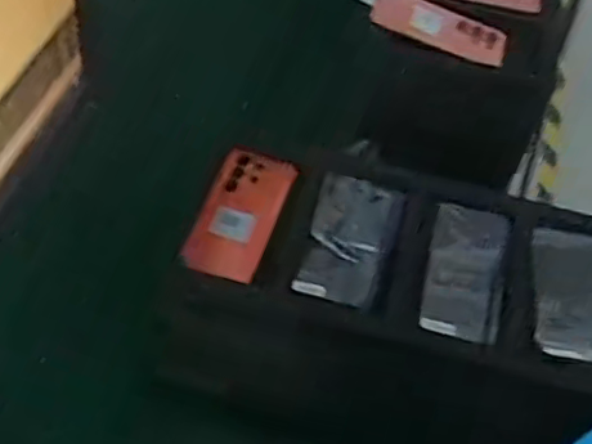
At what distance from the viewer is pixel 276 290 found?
746 millimetres

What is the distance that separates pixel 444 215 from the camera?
0.790 m

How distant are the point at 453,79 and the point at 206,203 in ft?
1.053

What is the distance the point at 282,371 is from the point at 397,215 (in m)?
0.197

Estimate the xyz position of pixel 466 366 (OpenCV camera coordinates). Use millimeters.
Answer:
(162, 137, 734)

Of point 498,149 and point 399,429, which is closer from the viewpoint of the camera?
point 399,429

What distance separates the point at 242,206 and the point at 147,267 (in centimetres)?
12.1

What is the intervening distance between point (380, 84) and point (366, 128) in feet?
0.228

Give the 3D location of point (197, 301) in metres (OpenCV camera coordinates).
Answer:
(-0.099, 0.080, 0.767)

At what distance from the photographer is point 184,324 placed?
0.778 m

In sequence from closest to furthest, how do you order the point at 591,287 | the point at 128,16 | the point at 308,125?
the point at 591,287, the point at 128,16, the point at 308,125

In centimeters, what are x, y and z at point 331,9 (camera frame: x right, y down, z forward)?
(4.0, -24.0, 87.1)

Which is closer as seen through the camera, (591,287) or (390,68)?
(591,287)

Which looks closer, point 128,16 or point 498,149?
point 128,16

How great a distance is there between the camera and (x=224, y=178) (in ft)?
2.692

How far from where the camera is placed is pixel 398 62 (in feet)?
2.829

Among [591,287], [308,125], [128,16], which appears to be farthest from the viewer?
[308,125]

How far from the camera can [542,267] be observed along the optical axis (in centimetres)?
75.3

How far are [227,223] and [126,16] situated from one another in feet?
0.855

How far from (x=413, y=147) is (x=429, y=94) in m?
0.083

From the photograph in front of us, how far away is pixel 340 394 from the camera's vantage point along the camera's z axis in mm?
773

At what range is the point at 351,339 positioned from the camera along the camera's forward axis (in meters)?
0.743

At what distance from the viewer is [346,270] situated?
2.493ft
